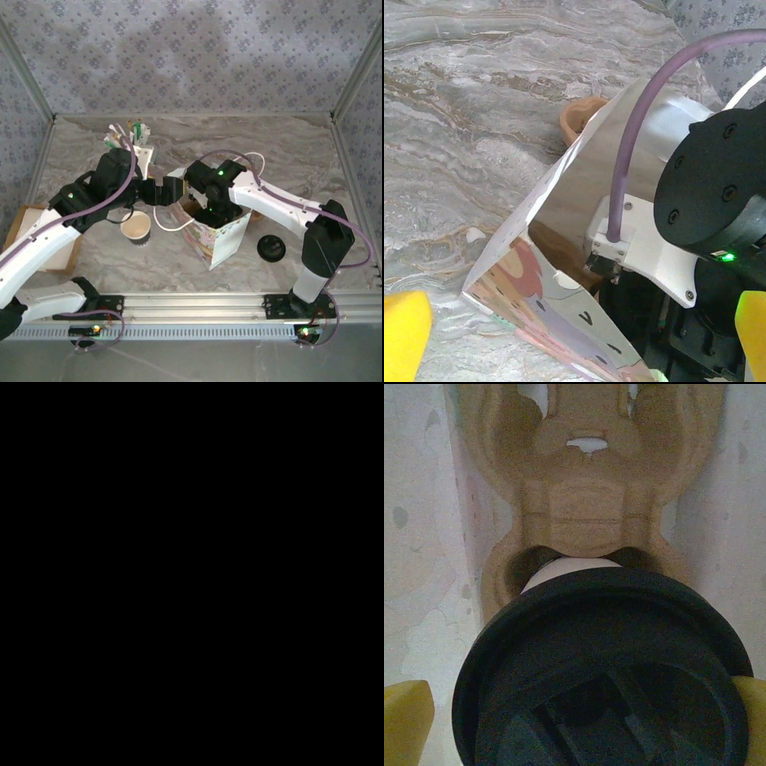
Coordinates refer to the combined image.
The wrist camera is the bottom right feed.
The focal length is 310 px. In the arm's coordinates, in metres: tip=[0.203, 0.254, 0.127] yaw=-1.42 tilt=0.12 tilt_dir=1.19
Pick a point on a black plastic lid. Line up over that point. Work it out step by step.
Black plastic lid: at (596, 662)
Spot straight below the gripper: (577, 692)
Offset right in the picture ≈ 0.007 m
Offset up in the picture ≈ 0.017 m
Picture right, in the arm's axes = (cos(yaw), sin(yaw)) = (cos(-1.42), sin(-1.42)) = (0.150, -0.989)
Picture up, in the arm's axes = (-sin(yaw), cos(yaw)) = (0.989, 0.150)
Move = offset right × picture right + offset up × picture up = 0.007 × (0.150, -0.989) + 0.017 × (0.989, 0.150) = (0.018, -0.004) m
Goal = tip + move = (0.203, 0.254) + (0.018, -0.004) = (0.221, 0.250) m
Length of the move = √(0.018² + (-0.004)²) = 0.018 m
Lined up to begin with (within 0.02 m)? 0.018 < 0.02, so yes
